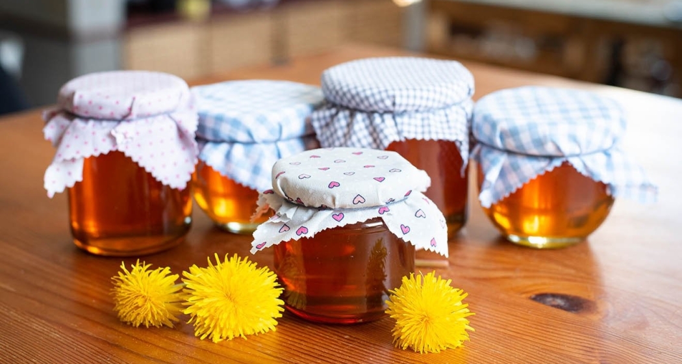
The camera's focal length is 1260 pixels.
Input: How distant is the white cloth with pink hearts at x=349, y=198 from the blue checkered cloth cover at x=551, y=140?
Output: About 151mm
